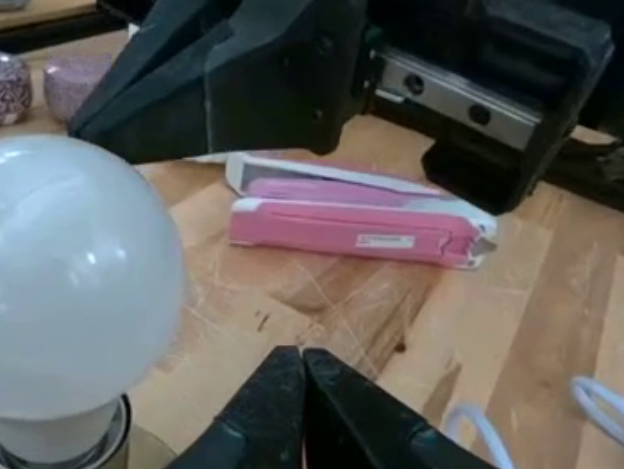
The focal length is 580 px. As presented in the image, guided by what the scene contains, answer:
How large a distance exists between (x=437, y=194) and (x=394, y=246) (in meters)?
0.05

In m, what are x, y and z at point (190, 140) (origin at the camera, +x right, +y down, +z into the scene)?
(-0.033, -0.025, 0.156)

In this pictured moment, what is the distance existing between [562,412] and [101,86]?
27.2 cm

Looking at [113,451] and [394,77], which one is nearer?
[113,451]

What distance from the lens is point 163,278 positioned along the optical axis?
0.11 meters

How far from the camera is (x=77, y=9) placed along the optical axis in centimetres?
63.7

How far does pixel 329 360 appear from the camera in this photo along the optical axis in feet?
0.32

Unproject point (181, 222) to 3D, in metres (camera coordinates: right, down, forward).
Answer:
(-0.083, -0.007, 0.360)

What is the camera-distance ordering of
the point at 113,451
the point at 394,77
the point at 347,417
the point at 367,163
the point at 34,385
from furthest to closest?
the point at 367,163 → the point at 394,77 → the point at 113,451 → the point at 34,385 → the point at 347,417

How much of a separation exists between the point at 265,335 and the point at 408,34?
6.84 inches

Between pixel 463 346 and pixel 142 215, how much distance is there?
257mm

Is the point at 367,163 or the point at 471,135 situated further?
the point at 367,163

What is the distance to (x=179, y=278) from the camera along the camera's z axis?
0.12 meters

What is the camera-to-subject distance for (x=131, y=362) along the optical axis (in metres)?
0.10

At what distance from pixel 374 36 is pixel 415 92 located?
1.9 centimetres

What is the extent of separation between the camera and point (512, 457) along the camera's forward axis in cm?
27.2

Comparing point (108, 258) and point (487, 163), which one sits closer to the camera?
point (108, 258)

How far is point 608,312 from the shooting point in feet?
1.28

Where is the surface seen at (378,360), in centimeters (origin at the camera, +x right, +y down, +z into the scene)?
(3.3, 6.5, 30.2)

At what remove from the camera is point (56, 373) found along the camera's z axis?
95 millimetres

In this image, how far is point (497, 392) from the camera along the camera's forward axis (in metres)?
0.30

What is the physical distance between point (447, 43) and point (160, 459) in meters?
0.17

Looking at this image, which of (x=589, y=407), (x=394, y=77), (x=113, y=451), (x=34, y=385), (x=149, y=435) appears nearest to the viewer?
(x=34, y=385)
